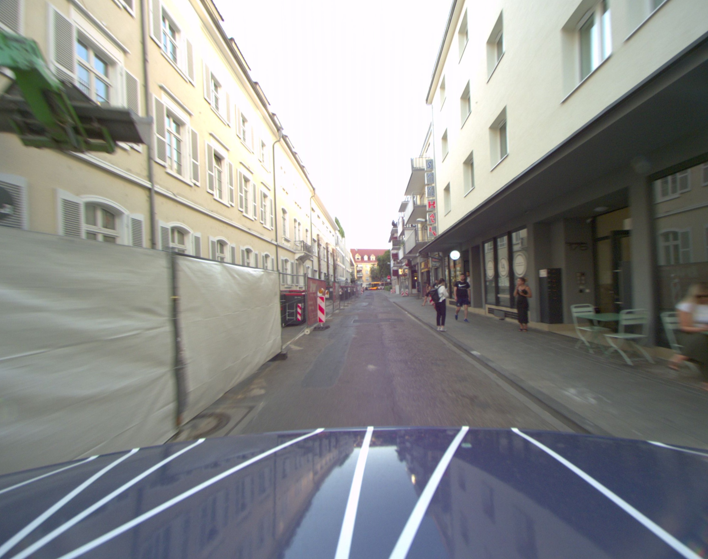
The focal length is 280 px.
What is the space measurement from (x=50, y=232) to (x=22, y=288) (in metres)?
6.72

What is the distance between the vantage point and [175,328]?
292 cm

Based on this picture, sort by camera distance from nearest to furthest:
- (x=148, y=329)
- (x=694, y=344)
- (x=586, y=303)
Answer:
(x=148, y=329) < (x=694, y=344) < (x=586, y=303)

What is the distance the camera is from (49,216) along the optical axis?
6.49 metres

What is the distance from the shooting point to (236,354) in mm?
4038

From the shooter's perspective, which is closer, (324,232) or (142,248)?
(142,248)

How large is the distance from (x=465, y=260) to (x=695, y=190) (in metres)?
9.92

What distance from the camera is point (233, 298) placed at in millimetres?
4092

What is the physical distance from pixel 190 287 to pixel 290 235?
21.8 metres

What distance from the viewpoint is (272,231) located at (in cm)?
2010

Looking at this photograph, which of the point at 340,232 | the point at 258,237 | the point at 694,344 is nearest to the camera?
the point at 694,344

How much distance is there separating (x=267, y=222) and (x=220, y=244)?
649 cm

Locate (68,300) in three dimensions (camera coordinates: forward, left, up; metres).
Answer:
(1.95, 1.86, -0.14)

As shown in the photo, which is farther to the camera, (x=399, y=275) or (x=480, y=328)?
(x=399, y=275)

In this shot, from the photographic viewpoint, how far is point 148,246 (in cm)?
912

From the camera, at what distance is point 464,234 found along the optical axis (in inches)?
432

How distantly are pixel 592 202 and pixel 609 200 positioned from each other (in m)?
0.41

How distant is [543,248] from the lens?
308 inches

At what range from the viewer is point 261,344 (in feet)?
17.1

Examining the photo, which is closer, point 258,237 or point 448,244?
point 448,244

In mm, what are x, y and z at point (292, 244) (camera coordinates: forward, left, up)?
(24840, 5280, 2961)

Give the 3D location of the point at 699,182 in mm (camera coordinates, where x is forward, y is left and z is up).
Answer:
(4401, -5789, 1628)

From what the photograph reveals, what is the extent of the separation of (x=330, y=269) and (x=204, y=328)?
1754 inches
